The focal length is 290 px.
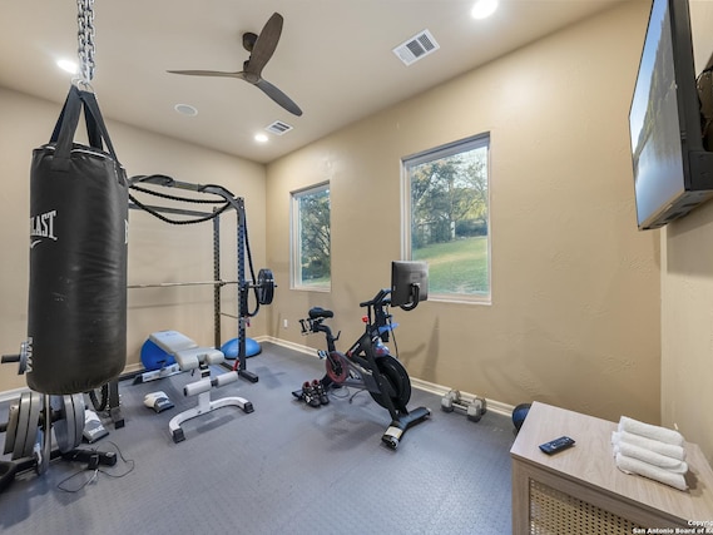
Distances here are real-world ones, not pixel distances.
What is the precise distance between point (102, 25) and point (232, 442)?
10.4ft

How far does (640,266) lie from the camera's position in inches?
79.8

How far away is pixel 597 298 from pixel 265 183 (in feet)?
15.1

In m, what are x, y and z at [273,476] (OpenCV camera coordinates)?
(-0.51, 1.27, 1.74)

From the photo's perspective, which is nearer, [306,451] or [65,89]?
[306,451]

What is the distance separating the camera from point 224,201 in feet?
10.6

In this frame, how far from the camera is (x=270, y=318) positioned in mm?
4874

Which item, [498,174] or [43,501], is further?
[498,174]

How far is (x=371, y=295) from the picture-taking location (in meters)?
3.44

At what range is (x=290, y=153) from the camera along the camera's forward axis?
14.8ft

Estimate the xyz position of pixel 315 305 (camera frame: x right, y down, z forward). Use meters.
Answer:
(-0.61, 0.54, 4.14)

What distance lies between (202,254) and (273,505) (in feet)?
11.3

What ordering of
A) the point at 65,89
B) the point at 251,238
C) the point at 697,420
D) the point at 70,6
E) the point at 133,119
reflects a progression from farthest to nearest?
1. the point at 251,238
2. the point at 133,119
3. the point at 65,89
4. the point at 70,6
5. the point at 697,420

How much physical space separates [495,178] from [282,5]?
2080 mm

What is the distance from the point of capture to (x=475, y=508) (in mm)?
1562

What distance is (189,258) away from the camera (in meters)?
3.96

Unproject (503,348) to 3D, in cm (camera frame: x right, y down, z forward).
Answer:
(123, 69, 256)

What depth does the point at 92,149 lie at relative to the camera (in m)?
0.99

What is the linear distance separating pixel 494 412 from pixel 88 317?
112 inches

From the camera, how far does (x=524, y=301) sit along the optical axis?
2.46 m

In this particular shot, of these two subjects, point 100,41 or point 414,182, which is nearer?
point 100,41

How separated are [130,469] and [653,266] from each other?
11.7ft

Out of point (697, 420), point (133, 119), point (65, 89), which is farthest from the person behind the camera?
point (133, 119)
